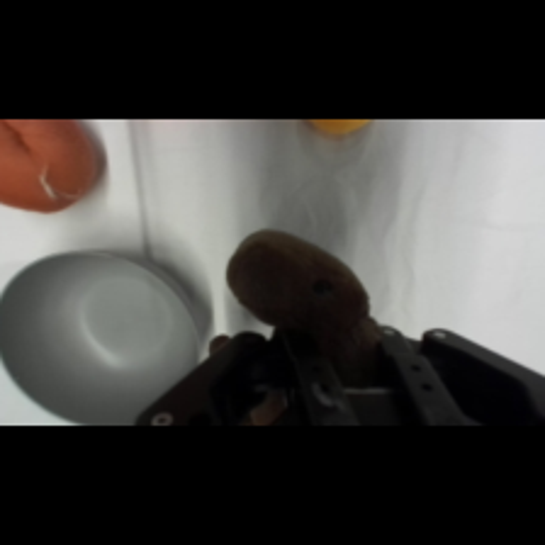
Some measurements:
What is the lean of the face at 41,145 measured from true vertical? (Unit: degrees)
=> 52
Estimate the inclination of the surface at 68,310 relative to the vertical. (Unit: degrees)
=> 51
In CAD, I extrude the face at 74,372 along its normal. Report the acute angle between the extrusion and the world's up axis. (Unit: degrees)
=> 55
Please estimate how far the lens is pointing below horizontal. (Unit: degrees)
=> 74
